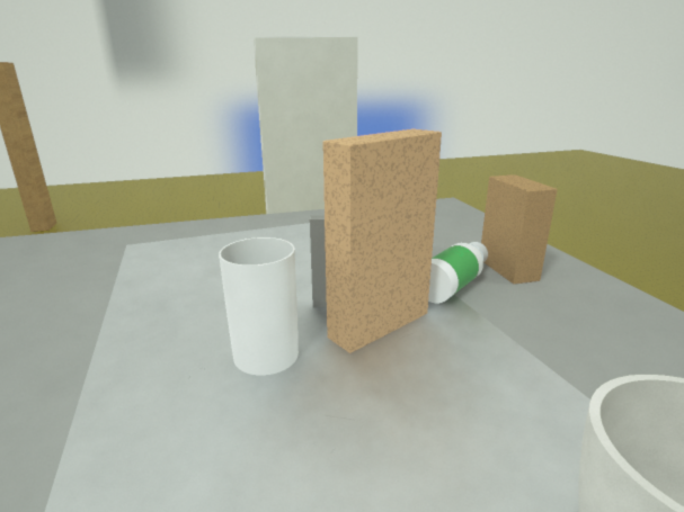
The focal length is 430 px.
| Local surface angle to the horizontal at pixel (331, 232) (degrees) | 90° |
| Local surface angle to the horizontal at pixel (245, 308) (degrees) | 89° |
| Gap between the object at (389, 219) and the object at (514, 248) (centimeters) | 13.8 centimeters |
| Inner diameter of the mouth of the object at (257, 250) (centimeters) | 6.1 centimeters |
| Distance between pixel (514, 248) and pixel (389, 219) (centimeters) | 22.0 centimeters |
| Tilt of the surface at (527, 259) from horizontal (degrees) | 90° |
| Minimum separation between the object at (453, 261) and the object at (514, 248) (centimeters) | 1.4 centimeters |
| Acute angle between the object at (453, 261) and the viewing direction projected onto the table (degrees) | 41° |
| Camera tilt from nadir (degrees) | 67° |
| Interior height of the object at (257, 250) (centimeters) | 9.8 centimeters |
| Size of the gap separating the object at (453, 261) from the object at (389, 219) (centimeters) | 2.0 centimeters |
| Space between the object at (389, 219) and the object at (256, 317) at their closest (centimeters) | 3.1 centimeters |
